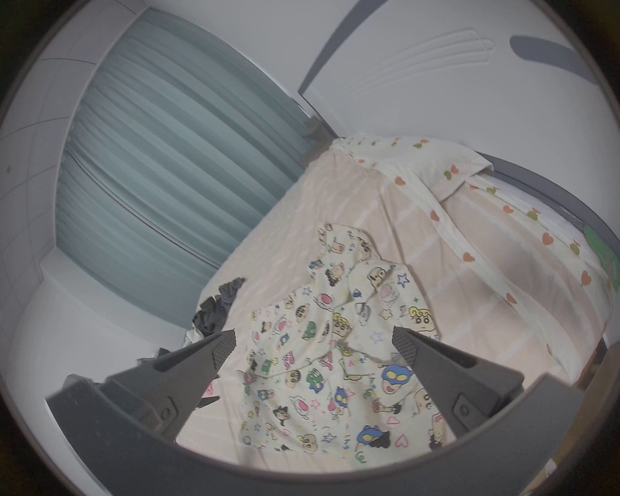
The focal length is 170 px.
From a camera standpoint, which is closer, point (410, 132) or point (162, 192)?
point (410, 132)

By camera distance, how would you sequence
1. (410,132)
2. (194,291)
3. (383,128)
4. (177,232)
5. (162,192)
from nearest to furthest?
(410,132) → (383,128) → (162,192) → (177,232) → (194,291)

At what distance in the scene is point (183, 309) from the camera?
78.35 inches

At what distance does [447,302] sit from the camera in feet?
0.70

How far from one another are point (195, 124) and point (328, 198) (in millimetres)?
1391

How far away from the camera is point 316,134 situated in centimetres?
112.6

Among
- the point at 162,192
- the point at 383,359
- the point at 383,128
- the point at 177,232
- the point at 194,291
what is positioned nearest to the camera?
the point at 383,359

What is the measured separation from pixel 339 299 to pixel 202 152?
153.0 cm

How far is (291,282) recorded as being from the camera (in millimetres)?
551

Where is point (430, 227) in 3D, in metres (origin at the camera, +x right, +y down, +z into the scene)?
(0.231, -0.040, 0.273)

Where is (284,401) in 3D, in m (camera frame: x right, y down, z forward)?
(-0.061, 0.366, 0.308)

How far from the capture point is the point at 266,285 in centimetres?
65.7

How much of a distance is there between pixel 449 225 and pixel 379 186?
0.552ft

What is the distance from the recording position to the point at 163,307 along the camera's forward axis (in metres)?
1.88

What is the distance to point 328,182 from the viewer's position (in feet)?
1.82

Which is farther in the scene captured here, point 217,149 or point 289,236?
point 217,149

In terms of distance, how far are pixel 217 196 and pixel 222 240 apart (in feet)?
1.50

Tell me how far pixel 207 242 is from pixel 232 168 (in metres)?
0.81

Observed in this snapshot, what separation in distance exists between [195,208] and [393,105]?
165.0 centimetres

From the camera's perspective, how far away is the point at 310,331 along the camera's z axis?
37.3 centimetres

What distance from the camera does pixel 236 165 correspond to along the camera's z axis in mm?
1262

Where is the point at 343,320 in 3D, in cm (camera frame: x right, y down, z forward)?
(7.0, 14.7, 32.2)

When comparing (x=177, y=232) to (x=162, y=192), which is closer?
(x=162, y=192)
